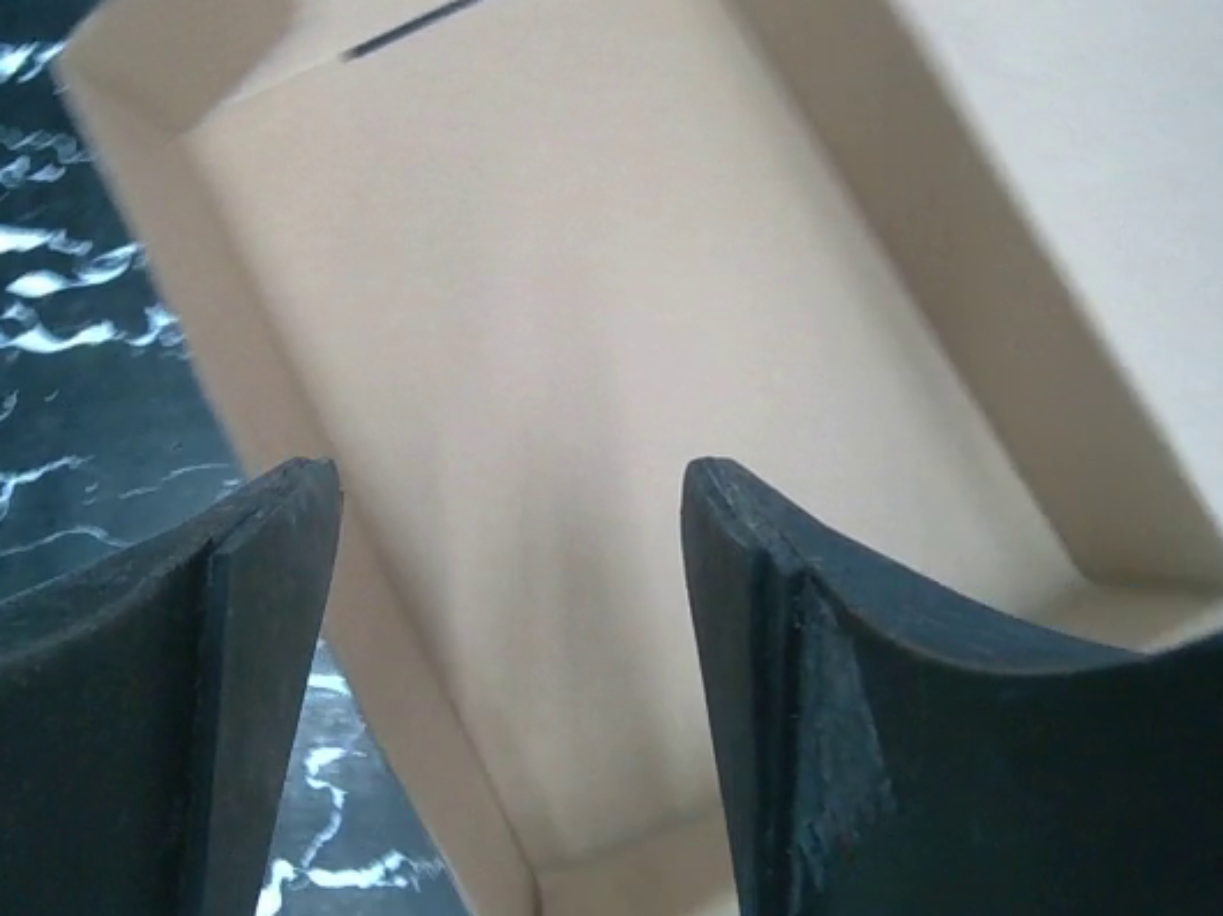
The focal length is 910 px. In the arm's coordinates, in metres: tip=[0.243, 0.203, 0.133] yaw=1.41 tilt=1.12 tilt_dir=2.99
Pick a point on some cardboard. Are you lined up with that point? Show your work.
Cardboard: pixel (529, 257)
Where the gripper would land if it went straight down: (523, 528)
Gap right in the picture ≈ 0.002 m
Gap up in the picture ≈ 0.082 m
Picture right, in the arm's axes = (cos(yaw), sin(yaw)) = (cos(1.41), sin(1.41)) = (0.160, 0.987)
Picture up, in the arm's axes = (-sin(yaw), cos(yaw)) = (-0.987, 0.160)
Move = gap right · picture right + gap up · picture up = 0.002 · (0.160, 0.987) + 0.082 · (-0.987, 0.160) = (-0.081, 0.015) m
New position = tip + move = (0.243, 0.203) + (-0.081, 0.015) = (0.162, 0.218) m
Length of the move = √((-0.081)² + 0.015²) = 0.082 m
Lined up (within 0.02 m)? 0.082 ≥ 0.02, so no
